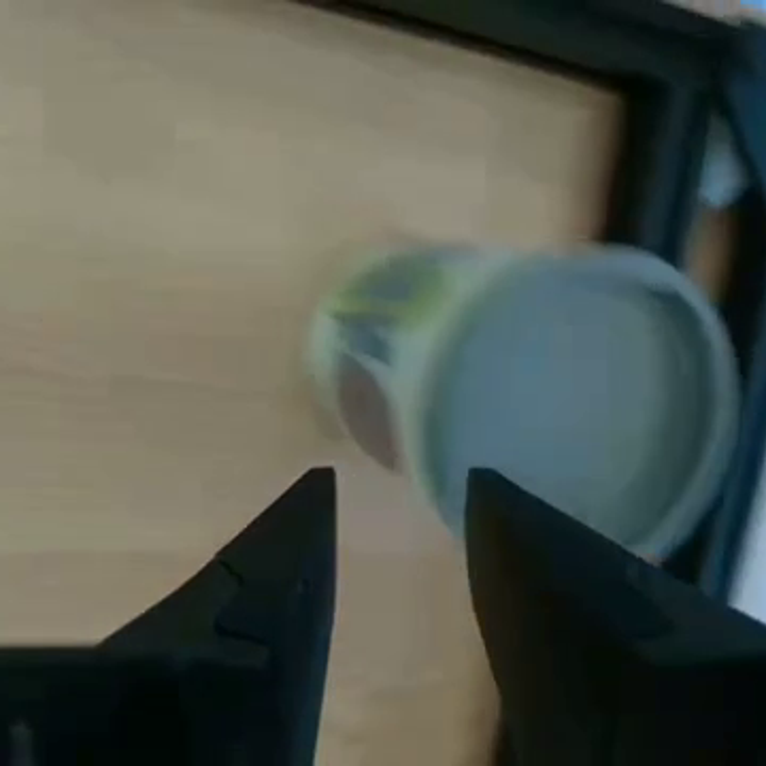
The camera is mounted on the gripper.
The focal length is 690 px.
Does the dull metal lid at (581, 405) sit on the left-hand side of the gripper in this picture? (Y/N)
N
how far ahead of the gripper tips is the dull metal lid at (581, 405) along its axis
17 millimeters
